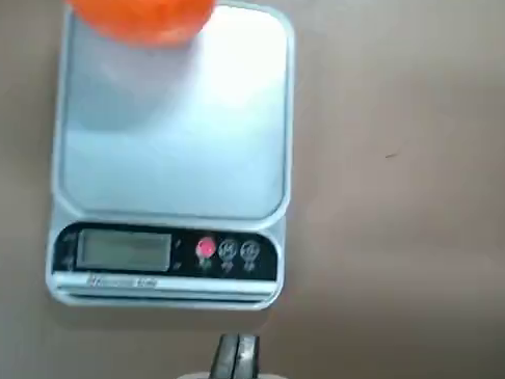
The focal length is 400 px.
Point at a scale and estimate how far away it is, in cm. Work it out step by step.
Location: (171, 141)
Opposite edges: (54, 149), (290, 159)
Size in the image = sqrt((290 - 54)^2 + (159 - 149)^2) = 236 px
Actual size ≈ 14.2 cm
Depth = focal length * actual size / size in the image = 400 * 14.2 / 236 = 24.1 cm
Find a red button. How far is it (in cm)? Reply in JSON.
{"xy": [206, 246], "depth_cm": 26.1}
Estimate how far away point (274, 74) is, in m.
0.261
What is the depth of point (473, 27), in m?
0.340
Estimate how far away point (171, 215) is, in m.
0.244
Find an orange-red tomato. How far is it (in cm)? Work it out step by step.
Location: (141, 7)
Opposite edges: (74, 8), (212, 8)
Size in the image = 212 - 74 = 138 px
Actual size ≈ 6.9 cm
Depth = focal length * actual size / size in the image = 400 * 6.9 / 138 = 20.0 cm
